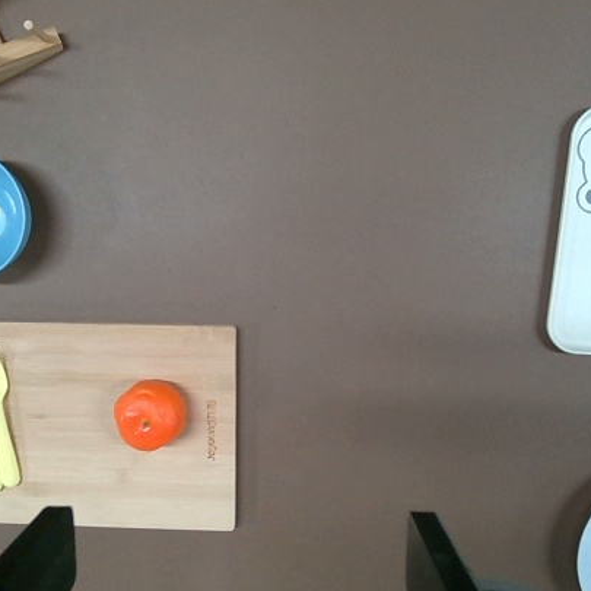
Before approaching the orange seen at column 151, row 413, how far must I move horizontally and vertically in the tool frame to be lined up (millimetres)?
121 mm left, 62 mm down

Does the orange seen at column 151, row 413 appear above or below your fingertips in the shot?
above

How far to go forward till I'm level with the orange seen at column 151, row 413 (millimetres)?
414 mm

